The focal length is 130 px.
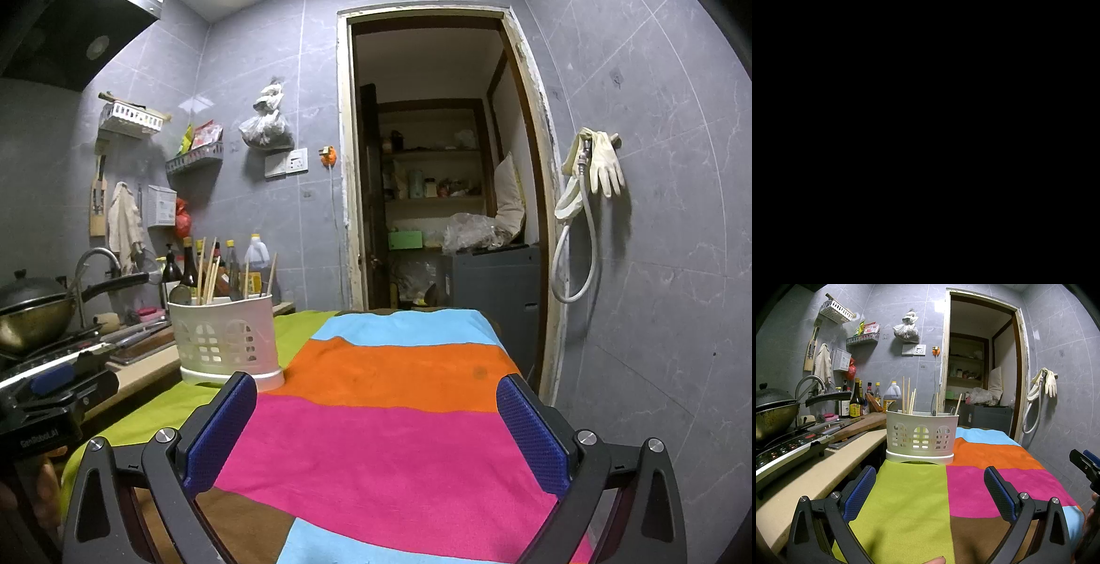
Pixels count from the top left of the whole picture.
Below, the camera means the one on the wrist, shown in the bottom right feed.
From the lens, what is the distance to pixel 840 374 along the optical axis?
767 millimetres

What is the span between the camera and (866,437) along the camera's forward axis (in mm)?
467

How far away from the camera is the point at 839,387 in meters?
0.755

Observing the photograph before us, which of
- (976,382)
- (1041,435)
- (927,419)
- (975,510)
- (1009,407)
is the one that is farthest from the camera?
(976,382)

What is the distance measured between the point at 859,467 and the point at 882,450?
0.523 ft

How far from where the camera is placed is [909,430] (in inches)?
12.19

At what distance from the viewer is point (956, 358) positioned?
6.577 feet

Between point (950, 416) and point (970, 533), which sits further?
point (950, 416)

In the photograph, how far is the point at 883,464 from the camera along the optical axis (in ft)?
1.033

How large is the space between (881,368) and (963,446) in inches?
32.18

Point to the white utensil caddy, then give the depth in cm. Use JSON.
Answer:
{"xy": [921, 439], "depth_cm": 31.6}

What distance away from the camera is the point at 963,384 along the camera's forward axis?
2129mm

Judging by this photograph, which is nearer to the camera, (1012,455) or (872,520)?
(872,520)

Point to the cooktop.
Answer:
[788, 448]

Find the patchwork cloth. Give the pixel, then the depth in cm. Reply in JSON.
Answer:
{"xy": [911, 499], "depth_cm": 19.8}

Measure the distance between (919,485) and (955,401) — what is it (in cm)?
201.5

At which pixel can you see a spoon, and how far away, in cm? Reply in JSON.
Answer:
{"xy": [892, 407], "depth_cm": 33.3}

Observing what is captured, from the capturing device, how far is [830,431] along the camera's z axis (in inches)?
17.35

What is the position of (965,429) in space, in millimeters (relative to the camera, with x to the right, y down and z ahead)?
(176, 3, 615)

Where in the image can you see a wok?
(773, 413)

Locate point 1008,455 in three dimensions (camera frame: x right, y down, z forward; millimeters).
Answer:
(292, 92, 411)

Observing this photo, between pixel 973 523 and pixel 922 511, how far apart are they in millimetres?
79
